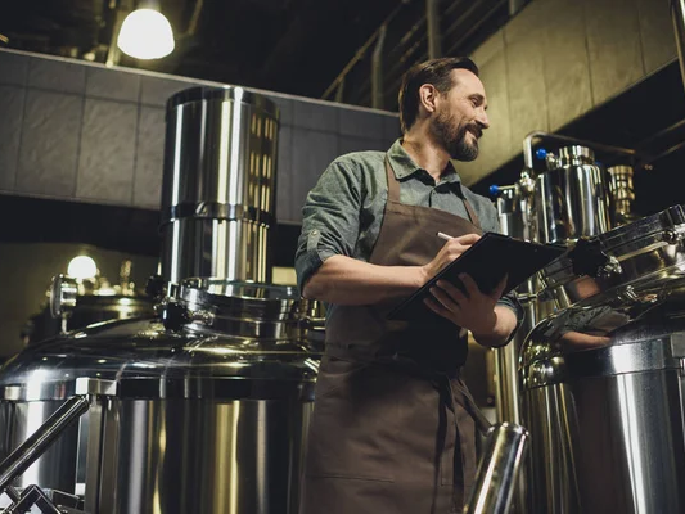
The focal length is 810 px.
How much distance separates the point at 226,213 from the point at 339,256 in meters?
2.68

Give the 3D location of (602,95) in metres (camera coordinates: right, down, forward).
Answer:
(1.47, -0.91, 4.57)

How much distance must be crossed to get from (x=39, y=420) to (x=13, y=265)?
4893mm

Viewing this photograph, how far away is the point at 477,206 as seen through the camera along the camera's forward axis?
6.58ft

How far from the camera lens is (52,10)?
7423 mm

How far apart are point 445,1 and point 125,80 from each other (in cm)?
271

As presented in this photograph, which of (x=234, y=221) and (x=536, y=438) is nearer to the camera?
(x=536, y=438)

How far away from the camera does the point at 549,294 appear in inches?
105

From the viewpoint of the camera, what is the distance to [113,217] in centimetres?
631

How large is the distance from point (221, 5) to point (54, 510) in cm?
628

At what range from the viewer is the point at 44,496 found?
2053 millimetres

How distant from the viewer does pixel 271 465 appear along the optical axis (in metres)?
2.92

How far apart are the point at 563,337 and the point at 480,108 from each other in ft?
2.22

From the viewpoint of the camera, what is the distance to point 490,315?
1655 millimetres

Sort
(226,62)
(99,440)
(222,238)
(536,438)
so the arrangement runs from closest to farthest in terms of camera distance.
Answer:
(536,438)
(99,440)
(222,238)
(226,62)

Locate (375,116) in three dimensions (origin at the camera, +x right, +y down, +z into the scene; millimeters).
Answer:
(278, -1170, 6739)

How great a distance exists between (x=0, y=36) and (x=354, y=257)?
661 centimetres

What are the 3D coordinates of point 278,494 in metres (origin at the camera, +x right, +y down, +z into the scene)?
(-0.23, 0.85, 2.91)

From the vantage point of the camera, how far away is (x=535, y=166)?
18.6 feet

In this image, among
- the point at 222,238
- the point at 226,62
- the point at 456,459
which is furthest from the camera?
the point at 226,62

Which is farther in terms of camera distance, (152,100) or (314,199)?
(152,100)

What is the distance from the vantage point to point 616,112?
464 centimetres
